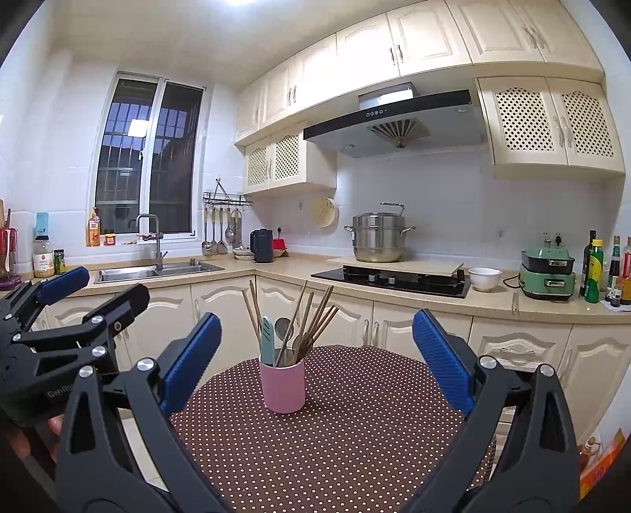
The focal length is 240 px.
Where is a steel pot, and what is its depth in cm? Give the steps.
Location: (378, 236)
Opposite edges: (352, 247), (405, 225)
Size in the image = √((405 - 352)² + (247 - 225)²) = 57 px
Real size ≈ 28.6 cm
Depth = focal length · real size / size in the image = 240 · 28.6 / 57 = 120.4 cm
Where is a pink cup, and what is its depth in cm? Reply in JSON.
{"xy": [283, 388], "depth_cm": 35.9}
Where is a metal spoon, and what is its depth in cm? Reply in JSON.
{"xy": [282, 326], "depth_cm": 44.6}
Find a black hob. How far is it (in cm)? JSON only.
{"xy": [394, 280], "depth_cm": 98.7}
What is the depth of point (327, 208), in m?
1.763
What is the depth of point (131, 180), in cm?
134.6
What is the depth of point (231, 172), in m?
1.876
